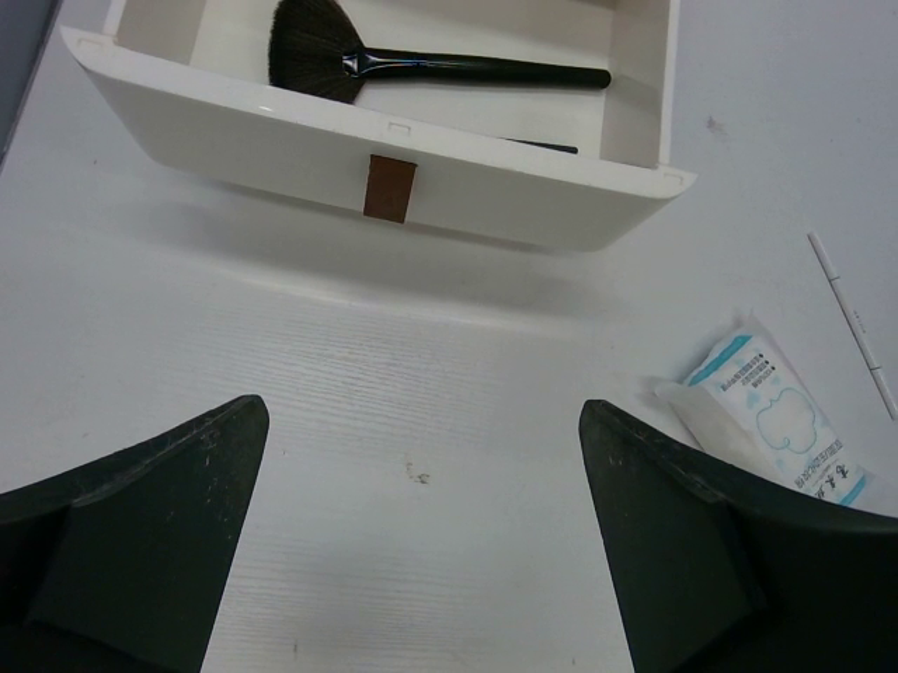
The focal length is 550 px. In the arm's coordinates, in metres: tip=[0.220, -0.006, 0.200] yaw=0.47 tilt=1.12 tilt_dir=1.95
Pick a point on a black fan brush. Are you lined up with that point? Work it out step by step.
Black fan brush: at (337, 63)
Spot straight below the gripper: (378, 442)
Error right in the image ≈ -0.033 m
Error up in the image ≈ 0.188 m
Image right, in the arm's axes = (cos(yaw), sin(yaw)) = (cos(0.47), sin(0.47)) = (0.892, 0.453)
Image up, in the arm's axes = (-sin(yaw), cos(yaw)) = (-0.453, 0.892)
Move = error right × image right + error up × image up = -0.033 × (0.892, 0.453) + 0.188 × (-0.453, 0.892) = (-0.115, 0.153) m
New position = tip + move = (0.220, -0.006) + (-0.115, 0.153) = (0.105, 0.147) m
Distance to move = √((-0.115)² + 0.153²) = 0.191 m
Lined up (within 0.02 m)? 0.191 ≥ 0.02, so no
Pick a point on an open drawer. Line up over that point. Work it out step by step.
Open drawer: at (462, 198)
Spot straight below the gripper: (378, 442)
Error right in the image ≈ 0.030 m
Error up in the image ≈ 0.109 m
Image right, in the arm's axes = (cos(yaw), sin(yaw)) = (cos(0.47), sin(0.47)) = (0.892, 0.453)
Image up, in the arm's axes = (-sin(yaw), cos(yaw)) = (-0.453, 0.892)
Move = error right × image right + error up × image up = 0.030 × (0.892, 0.453) + 0.109 × (-0.453, 0.892) = (-0.023, 0.111) m
New position = tip + move = (0.220, -0.006) + (-0.023, 0.111) = (0.197, 0.105) m
Distance to move = √((-0.023)² + 0.111²) = 0.113 m
Already lined up (within 0.02 m)? 0.113 ≥ 0.02, so no
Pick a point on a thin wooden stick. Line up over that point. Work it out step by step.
Thin wooden stick: at (846, 311)
Spot straight below the gripper: (378, 442)
Error right in the image ≈ 0.351 m
Error up in the image ≈ 0.102 m
Image right, in the arm's axes = (cos(yaw), sin(yaw)) = (cos(0.47), sin(0.47)) = (0.892, 0.453)
Image up, in the arm's axes = (-sin(yaw), cos(yaw)) = (-0.453, 0.892)
Move = error right × image right + error up × image up = 0.351 × (0.892, 0.453) + 0.102 × (-0.453, 0.892) = (0.267, 0.250) m
New position = tip + move = (0.220, -0.006) + (0.267, 0.250) = (0.487, 0.244) m
Distance to move = √(0.267² + 0.250²) = 0.366 m
Already lined up (within 0.02 m)? 0.366 ≥ 0.02, so no
